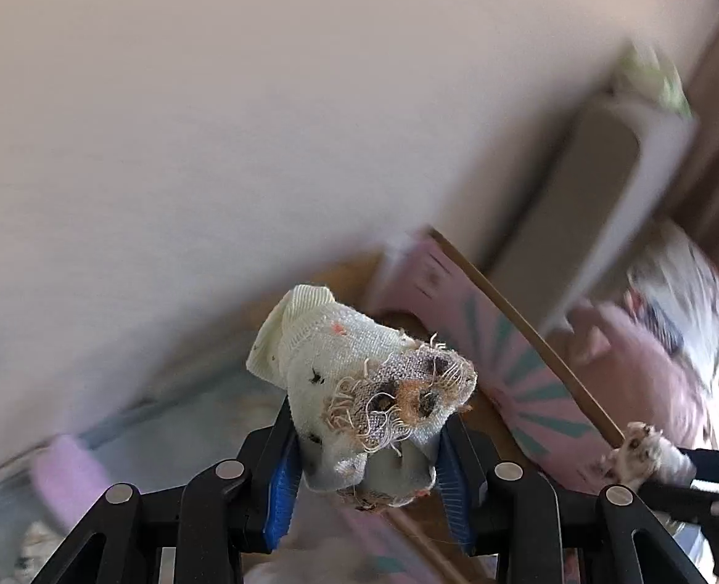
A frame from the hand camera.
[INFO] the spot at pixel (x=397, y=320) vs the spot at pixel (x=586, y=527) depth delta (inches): 13.1
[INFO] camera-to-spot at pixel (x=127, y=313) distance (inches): 8.5
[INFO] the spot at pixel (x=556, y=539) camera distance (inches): 2.0
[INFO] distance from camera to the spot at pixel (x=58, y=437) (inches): 9.1
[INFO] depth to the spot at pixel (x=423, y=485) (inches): 3.9
